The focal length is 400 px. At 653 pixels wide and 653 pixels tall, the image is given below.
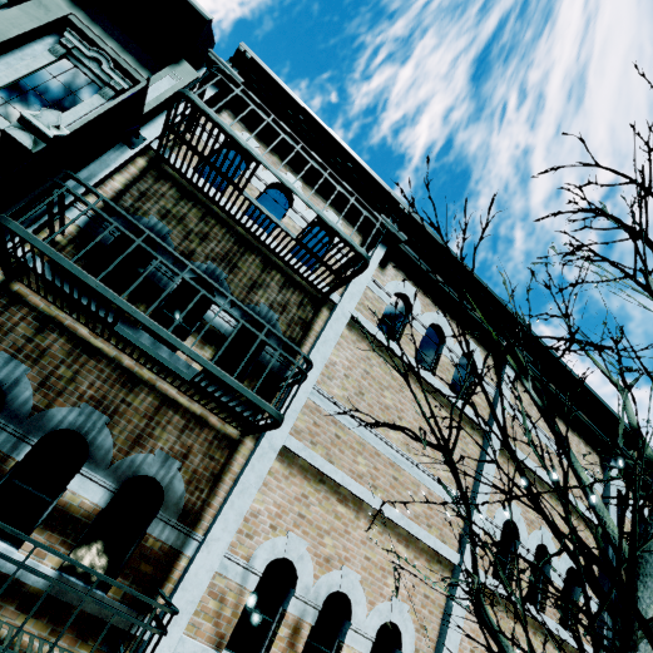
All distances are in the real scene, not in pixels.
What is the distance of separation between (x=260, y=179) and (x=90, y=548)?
5711mm

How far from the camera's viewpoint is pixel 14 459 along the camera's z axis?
13.3ft

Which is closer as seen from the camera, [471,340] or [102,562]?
[102,562]

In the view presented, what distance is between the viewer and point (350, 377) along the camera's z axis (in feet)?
21.7

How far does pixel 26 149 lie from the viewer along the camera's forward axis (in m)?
4.05

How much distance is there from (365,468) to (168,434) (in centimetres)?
301

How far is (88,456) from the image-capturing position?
14.4 ft

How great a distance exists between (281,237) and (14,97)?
3.87 metres

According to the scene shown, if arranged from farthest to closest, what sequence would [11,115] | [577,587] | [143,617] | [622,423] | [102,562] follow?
[577,587], [11,115], [102,562], [143,617], [622,423]

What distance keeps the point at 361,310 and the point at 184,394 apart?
3.42 meters

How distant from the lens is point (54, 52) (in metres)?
5.48

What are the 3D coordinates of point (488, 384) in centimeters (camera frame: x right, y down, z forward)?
(336, 120, 839)

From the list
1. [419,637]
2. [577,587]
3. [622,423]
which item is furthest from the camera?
[577,587]

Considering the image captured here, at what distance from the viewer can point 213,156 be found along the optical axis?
6.71m

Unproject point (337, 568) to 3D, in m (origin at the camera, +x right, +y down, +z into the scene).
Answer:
(0.15, 3.35, 5.51)

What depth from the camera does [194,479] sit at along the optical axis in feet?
16.1

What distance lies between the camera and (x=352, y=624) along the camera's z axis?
5331 mm

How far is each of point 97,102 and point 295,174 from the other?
3.18 m

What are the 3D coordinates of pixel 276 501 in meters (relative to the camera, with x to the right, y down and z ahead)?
(-0.68, 2.36, 5.34)

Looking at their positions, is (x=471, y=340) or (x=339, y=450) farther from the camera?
(x=471, y=340)

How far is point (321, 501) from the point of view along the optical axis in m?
5.68

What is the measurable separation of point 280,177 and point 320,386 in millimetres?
3097

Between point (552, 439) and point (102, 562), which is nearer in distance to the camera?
point (102, 562)
